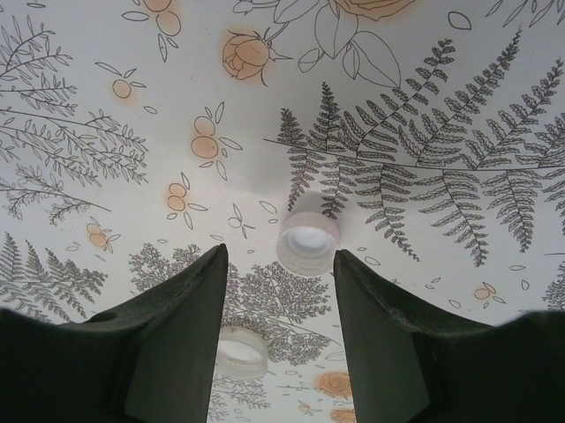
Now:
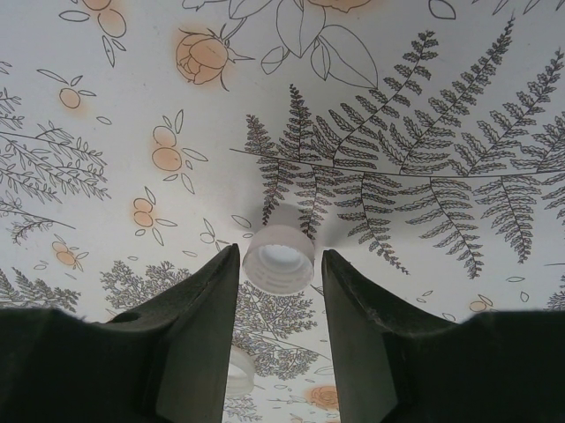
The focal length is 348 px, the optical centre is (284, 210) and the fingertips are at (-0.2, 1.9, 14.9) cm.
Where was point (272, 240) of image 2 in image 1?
[299, 224]
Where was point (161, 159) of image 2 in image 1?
[199, 147]
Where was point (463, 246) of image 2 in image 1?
[470, 235]
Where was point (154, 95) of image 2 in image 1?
[199, 88]
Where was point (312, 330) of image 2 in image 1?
[326, 315]
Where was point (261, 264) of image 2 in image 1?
[289, 247]
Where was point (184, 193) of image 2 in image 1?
[217, 179]
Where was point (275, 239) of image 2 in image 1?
[302, 224]
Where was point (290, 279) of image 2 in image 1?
[316, 263]
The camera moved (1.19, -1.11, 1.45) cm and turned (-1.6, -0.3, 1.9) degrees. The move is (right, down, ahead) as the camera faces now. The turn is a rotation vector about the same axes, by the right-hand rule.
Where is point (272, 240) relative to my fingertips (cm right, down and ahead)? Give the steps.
In image 1: (299, 224)
Lens distortion: small
With the camera's turn undone = (299, 224) rotated by (1.6, 0.3, -1.9) degrees = (301, 214)
Shift in x = 301 - 272 = 29 px
Pixels from centre = 301 - 284 = 17 px
Depth = (focal length · move right - pixels from centre · move ahead) / shift = (348 · 1.19 - 17 · 1.45) / 29 = (414.12 - 24.65) / 29 = 389.47 / 29 = 13.4 cm
Right of the camera = (x - centre x) · depth / focal length = (272 - 284) · 13.4 / 348 = -0.5 cm
Down from the camera = (y - centre y) · depth / focal length = (240 - 210) · 13.4 / 348 = 1.2 cm
Offset = (right, down, depth) - fingertips = (-0.5, 1.2, 13.4) - (-0.2, 1.9, 14.9) = (-0.3, -0.7, -1.5) cm
Between the fingers? maybe
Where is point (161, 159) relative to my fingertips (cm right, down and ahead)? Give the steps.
In image 1: (199, 147)
Lens distortion: small
With the camera's turn undone = (199, 147) rotated by (1.6, 0.3, -1.9) degrees = (198, 140)
Shift in x = 198 - 161 = 37 px
Pixels from centre = 198 - 284 = -86 px
Depth = (focal length · move right - pixels from centre · move ahead) / shift = (348 · 1.19 - (-86) · 1.45) / 37 = (414.12 - (-124.7)) / 37 = 538.82 / 37 = 14.6 cm
Right of the camera = (x - centre x) · depth / focal length = (161 - 284) · 14.6 / 348 = -5.2 cm
Down from the camera = (y - centre y) · depth / focal length = (159 - 210) · 14.6 / 348 = -2.1 cm
Offset = (right, down, depth) - fingertips = (-5.2, -2.1, 14.6) - (-0.2, 1.9, 14.9) = (-5.0, -4.0, -0.3) cm
Between the fingers? no
